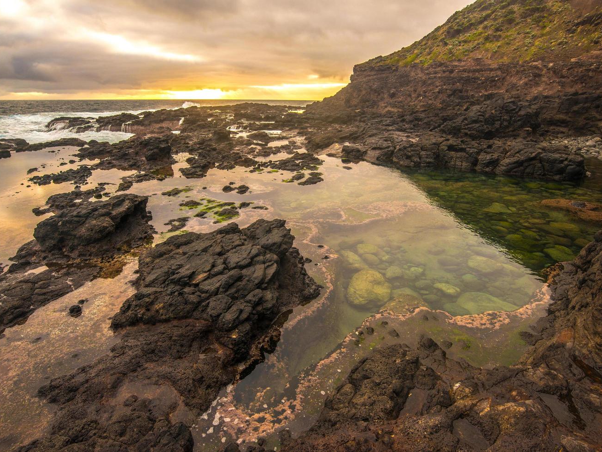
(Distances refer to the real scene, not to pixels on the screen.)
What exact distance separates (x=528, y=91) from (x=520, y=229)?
51915 mm

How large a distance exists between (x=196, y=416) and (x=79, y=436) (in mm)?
2733

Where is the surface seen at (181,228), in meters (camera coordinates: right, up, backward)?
(-8.72, -0.18, -21.65)

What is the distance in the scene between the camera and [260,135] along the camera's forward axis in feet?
198

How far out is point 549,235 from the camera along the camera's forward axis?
19.2 m

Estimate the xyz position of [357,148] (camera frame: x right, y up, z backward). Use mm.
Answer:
(8979, 12177, -45683)

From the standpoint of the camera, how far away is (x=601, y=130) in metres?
42.4

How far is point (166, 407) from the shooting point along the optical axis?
8560 millimetres

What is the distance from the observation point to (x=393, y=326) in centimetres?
1225

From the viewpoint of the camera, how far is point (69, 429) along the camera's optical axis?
7.61m

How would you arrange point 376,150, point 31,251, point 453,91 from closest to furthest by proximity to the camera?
point 31,251 → point 376,150 → point 453,91

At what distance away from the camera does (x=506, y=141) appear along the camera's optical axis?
4087 centimetres

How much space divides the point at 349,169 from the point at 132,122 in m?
59.2

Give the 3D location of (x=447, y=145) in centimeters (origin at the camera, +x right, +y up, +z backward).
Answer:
(2032, 1117, -3962)

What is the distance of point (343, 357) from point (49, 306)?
42.0 feet

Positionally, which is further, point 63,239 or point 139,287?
point 63,239

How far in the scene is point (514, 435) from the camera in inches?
232

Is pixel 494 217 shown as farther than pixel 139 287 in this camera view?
Yes

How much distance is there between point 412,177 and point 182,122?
211ft

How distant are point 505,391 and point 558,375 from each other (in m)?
1.55

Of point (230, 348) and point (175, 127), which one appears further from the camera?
point (175, 127)

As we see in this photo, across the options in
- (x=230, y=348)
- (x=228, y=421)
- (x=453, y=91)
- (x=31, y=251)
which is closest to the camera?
(x=228, y=421)

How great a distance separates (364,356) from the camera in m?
10.8
